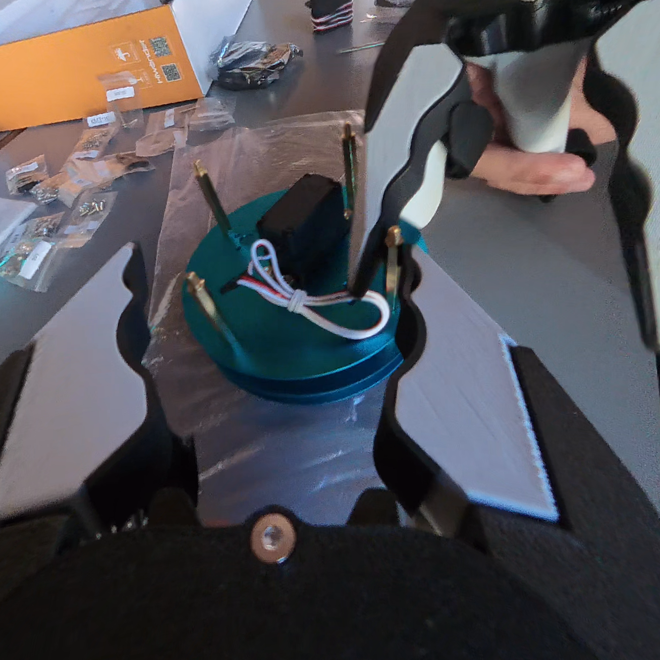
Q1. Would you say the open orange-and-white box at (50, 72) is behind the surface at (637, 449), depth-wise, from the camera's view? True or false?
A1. True

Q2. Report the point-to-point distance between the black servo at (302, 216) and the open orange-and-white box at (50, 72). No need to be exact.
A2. Somewhere around 39 cm.

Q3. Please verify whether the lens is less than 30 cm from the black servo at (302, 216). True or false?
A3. True

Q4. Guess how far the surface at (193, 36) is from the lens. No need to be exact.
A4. The depth is 35 cm.

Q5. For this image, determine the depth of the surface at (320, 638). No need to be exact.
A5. 5 cm, roughly.

